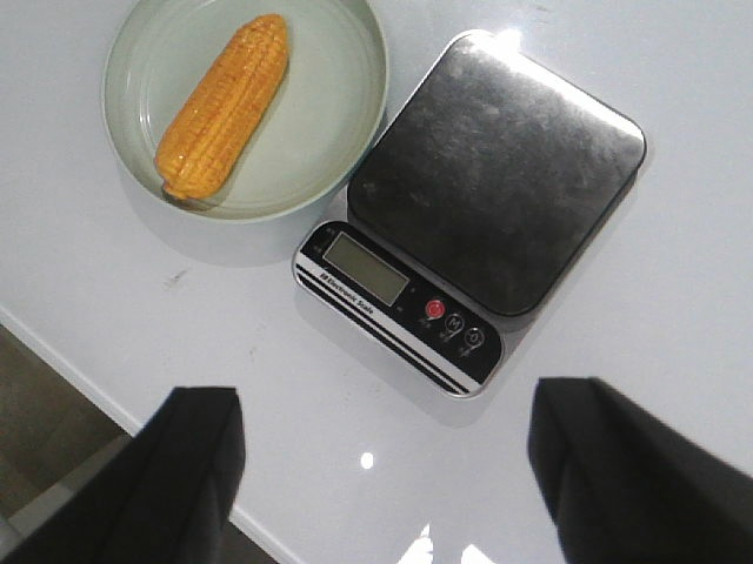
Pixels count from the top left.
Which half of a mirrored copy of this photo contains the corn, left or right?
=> Right
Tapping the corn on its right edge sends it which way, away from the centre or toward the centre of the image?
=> Away from the centre
